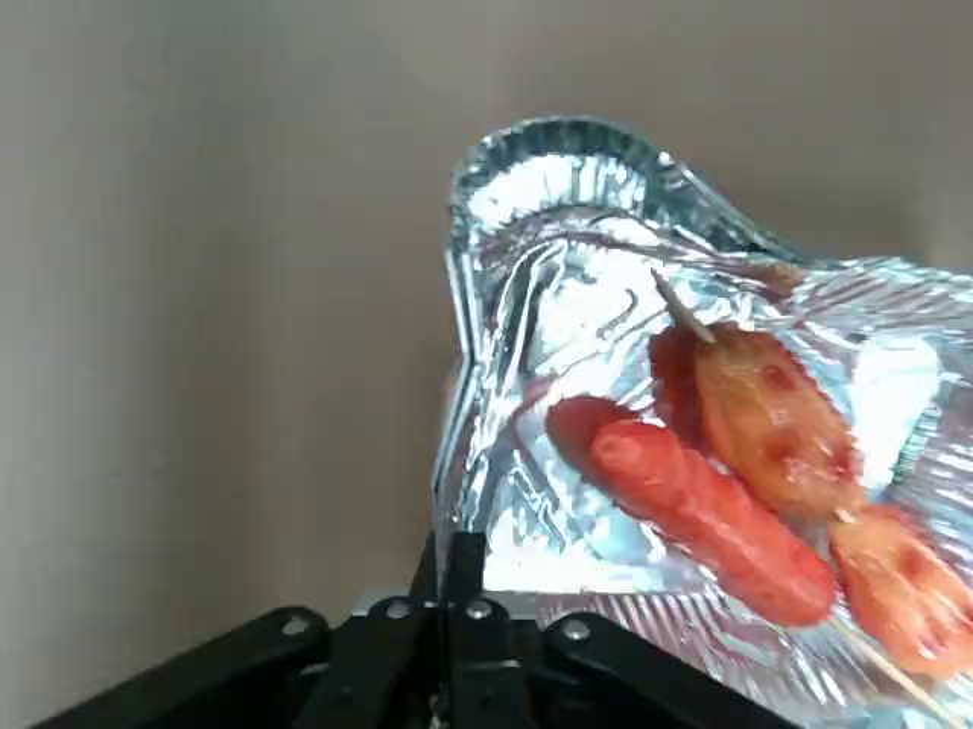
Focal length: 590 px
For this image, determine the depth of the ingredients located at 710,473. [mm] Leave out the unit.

160

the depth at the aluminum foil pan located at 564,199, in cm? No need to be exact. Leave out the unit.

17

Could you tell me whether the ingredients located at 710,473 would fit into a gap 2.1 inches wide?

yes

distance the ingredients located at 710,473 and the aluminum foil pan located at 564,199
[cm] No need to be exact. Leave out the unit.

9

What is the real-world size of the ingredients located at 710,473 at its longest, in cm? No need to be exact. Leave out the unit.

8

